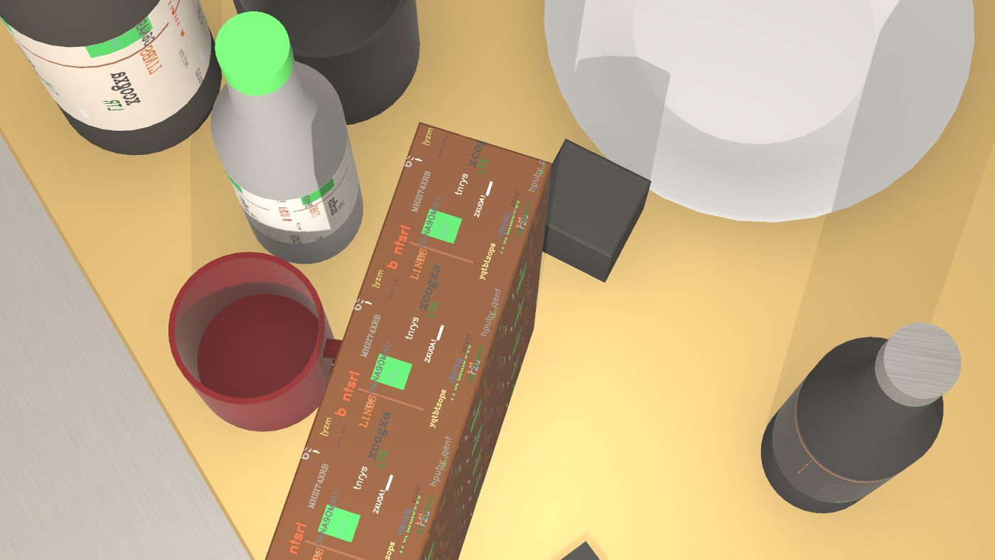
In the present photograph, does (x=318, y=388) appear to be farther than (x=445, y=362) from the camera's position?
Yes

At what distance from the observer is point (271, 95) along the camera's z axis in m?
0.78

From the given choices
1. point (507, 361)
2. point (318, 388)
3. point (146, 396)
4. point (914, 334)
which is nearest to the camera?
point (914, 334)

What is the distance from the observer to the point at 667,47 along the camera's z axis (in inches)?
39.39

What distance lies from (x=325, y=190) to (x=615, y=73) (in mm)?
197

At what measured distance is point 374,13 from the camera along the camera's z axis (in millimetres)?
1004

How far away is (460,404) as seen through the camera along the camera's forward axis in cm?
67.4

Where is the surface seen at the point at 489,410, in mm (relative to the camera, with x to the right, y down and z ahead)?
(-3, 55, 797)

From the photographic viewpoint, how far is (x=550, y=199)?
0.93m

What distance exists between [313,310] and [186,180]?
0.338 feet

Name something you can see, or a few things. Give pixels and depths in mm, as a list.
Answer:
- bottle [284,143]: 817 mm
- mug [253,340]: 960 mm

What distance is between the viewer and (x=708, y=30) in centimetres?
100.3

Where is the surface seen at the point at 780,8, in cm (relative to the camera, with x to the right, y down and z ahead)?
(15.1, -14.5, 100.6)

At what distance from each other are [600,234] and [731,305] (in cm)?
9.0

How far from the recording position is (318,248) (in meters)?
0.95

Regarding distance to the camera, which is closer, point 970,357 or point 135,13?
point 135,13

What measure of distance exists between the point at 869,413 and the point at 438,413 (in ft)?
0.66

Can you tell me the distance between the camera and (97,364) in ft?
5.71
